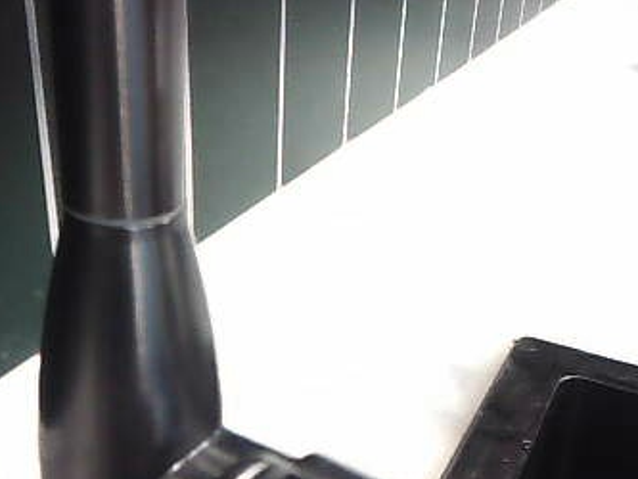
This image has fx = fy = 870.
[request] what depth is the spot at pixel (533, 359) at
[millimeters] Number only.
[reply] 390
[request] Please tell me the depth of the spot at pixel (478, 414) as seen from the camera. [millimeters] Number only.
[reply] 355
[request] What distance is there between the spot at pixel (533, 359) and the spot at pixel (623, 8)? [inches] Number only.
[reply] 38.6
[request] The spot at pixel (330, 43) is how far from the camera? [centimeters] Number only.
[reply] 43.4
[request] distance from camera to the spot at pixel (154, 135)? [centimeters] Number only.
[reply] 16.4
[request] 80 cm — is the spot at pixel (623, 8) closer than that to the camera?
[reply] No.
